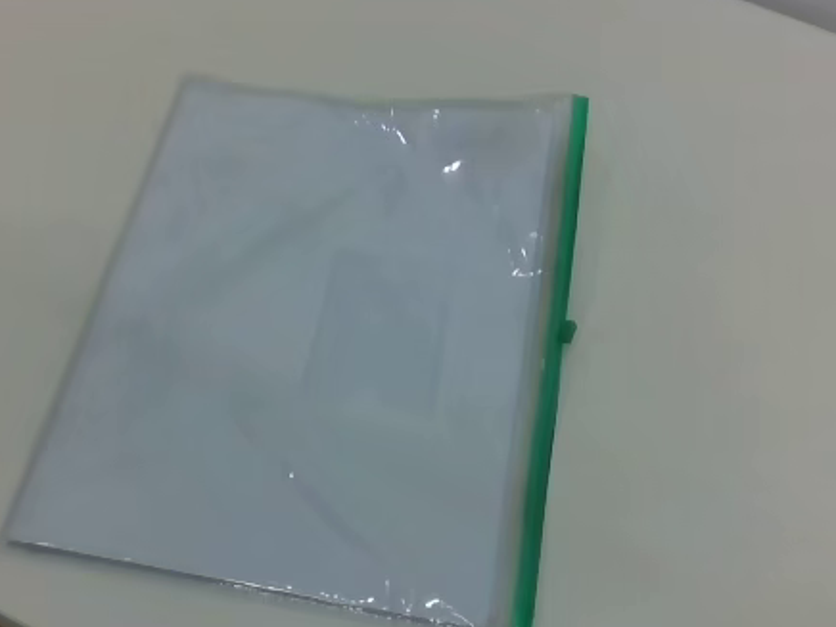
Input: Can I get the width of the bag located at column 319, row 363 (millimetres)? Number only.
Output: 238
